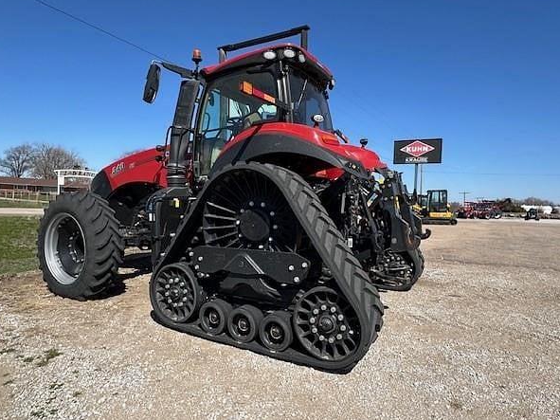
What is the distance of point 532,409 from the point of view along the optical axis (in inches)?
116

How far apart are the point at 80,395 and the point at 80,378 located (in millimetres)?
293

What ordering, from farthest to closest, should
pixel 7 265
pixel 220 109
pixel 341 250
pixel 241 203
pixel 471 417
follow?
pixel 7 265 > pixel 220 109 > pixel 241 203 > pixel 341 250 > pixel 471 417

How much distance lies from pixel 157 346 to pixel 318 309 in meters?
1.62

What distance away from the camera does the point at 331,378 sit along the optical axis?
332 cm

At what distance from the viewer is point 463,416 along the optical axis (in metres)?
2.84

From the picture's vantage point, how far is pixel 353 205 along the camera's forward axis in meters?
4.26

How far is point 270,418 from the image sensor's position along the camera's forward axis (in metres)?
2.74

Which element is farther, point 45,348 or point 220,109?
point 220,109

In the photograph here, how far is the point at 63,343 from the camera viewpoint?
3.93 m

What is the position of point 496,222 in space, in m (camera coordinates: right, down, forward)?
(20.70, 1.16, 39.04)

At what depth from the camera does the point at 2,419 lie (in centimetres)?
266

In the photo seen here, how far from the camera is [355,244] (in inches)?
191

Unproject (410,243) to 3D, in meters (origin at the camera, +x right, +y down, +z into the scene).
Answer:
(1.47, 0.37, 4.58)

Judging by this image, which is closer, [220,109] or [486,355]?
[486,355]

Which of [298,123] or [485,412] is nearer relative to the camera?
[485,412]

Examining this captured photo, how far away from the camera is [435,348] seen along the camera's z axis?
161 inches

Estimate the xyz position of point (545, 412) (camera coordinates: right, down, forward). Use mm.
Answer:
(1872, 1429, 2899)

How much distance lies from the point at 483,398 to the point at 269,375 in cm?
164

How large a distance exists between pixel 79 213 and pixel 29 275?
2.49 m

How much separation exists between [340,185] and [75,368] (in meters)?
3.02

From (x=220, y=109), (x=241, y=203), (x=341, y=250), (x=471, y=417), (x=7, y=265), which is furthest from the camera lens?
(x=7, y=265)

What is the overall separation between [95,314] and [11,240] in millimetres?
7907
